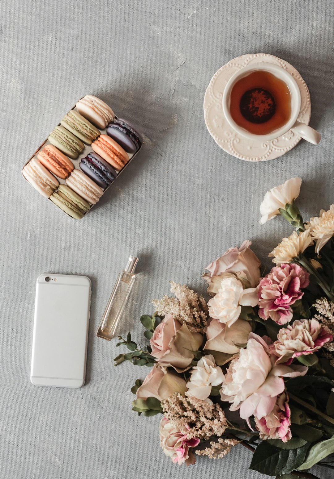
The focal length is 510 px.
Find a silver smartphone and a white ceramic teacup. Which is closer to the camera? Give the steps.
Silver smartphone: at (61, 330), depth ≈ 65.6 cm
White ceramic teacup: at (294, 105), depth ≈ 57.1 cm
Comparison: 57.1 < 65.6
Closer to the camera: white ceramic teacup
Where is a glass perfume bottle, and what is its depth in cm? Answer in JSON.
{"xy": [118, 300], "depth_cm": 65.0}
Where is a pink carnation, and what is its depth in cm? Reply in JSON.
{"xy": [281, 291], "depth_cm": 51.4}
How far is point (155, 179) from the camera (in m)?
0.65
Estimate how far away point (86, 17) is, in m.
0.65
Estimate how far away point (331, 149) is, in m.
0.63
